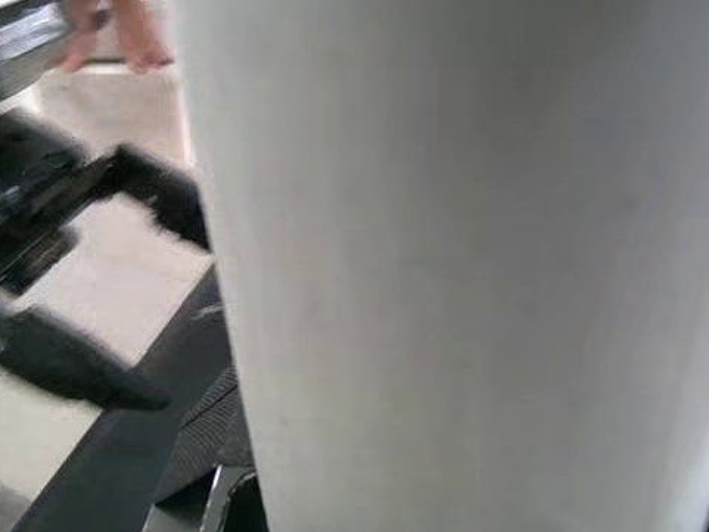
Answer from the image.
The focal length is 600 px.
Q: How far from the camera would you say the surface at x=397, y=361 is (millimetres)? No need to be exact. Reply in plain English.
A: Roughly 51 mm.
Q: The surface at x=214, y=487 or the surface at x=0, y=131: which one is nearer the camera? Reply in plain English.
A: Pretty sure it's the surface at x=214, y=487.
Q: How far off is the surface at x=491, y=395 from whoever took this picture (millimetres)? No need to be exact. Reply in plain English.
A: Around 51 mm.
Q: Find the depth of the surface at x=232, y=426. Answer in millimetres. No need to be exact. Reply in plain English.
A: Around 73 mm.
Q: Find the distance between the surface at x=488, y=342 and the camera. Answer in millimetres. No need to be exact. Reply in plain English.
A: 49 mm from the camera.
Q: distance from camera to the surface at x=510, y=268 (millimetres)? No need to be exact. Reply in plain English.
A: 45 mm.
